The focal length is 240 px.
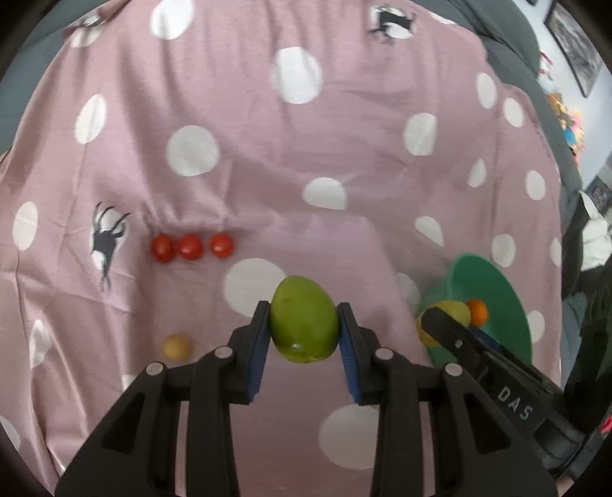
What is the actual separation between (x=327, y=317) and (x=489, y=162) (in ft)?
1.637

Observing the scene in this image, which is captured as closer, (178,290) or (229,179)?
(178,290)

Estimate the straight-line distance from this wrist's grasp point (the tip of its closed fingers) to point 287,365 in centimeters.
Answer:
10.3

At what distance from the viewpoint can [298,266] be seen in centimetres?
26.9

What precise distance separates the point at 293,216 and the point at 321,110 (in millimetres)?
137

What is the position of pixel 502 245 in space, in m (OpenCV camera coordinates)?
(0.404, -0.009, 0.361)

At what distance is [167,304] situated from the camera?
20.0 centimetres

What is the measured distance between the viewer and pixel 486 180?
0.370 meters

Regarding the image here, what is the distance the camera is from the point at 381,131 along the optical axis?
0.278 meters

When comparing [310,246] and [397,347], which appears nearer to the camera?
[397,347]

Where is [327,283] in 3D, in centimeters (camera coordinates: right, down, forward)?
(2.3, 3.8, 26.4)

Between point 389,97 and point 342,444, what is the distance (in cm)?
38.7

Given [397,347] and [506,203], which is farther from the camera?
[506,203]

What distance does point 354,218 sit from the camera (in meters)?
0.299

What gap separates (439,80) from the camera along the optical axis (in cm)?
22.8

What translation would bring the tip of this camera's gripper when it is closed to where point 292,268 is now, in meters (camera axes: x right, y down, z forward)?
(-0.016, -0.014, 0.135)

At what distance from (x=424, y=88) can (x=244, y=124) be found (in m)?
0.246

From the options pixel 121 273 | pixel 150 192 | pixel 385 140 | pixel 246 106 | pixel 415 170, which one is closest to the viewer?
pixel 121 273

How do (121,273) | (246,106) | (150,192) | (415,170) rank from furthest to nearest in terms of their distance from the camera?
(415,170)
(246,106)
(150,192)
(121,273)

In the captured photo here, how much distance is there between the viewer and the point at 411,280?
0.946 ft

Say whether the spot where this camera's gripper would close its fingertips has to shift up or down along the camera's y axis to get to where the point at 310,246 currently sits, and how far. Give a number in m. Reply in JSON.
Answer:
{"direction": "up", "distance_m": 0.038}

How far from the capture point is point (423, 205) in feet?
1.250

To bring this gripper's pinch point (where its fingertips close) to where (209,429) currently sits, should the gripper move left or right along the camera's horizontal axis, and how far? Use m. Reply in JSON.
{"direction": "left", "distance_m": 0.025}

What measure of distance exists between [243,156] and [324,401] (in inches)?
11.71

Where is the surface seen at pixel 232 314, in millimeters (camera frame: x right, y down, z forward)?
(-72, 63, 217)

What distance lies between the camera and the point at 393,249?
289 mm

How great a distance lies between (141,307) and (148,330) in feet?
0.074
